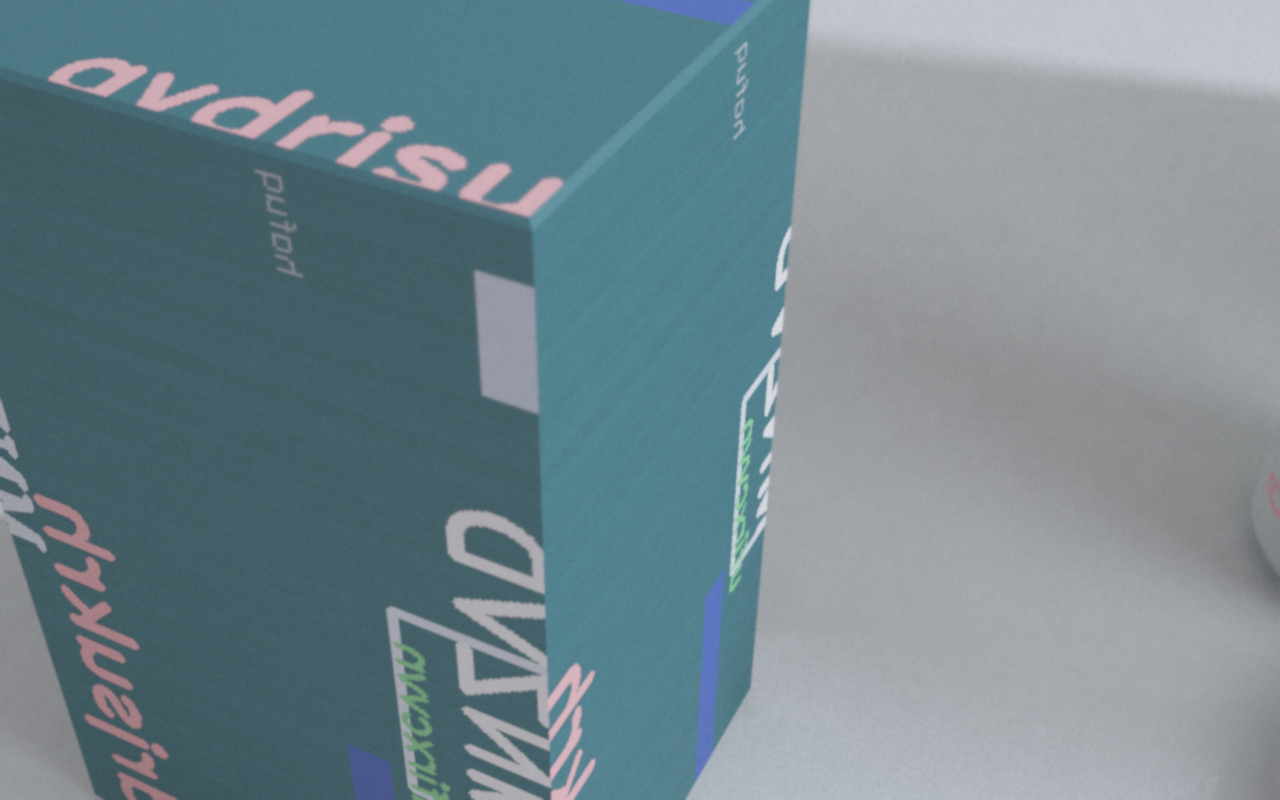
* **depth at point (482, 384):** 5.7 inches
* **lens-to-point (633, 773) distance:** 8.2 inches
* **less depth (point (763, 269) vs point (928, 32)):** point (763, 269)
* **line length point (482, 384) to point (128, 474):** 2.3 inches
